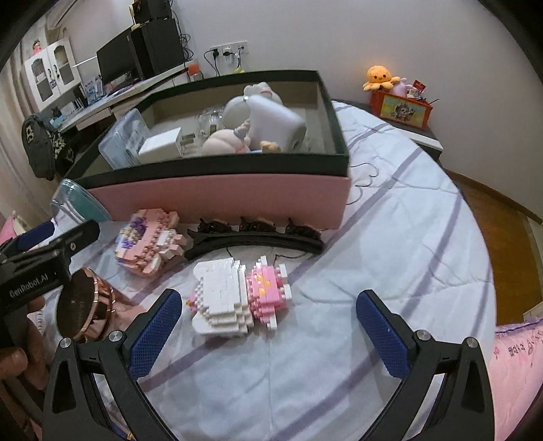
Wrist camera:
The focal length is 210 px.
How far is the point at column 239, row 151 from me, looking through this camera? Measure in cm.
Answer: The camera is 15.1 centimetres from the point at column 239, row 151.
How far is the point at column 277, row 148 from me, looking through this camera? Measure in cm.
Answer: The camera is 12.3 centimetres from the point at column 277, row 148.
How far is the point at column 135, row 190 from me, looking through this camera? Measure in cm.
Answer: The camera is 12.9 centimetres from the point at column 135, row 190.
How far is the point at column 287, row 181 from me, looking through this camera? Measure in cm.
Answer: The camera is 11.1 centimetres from the point at column 287, row 181.
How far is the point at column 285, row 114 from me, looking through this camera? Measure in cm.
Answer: The camera is 14.4 centimetres from the point at column 285, row 114.
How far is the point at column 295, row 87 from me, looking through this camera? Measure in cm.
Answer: The camera is 24.4 centimetres from the point at column 295, row 87.
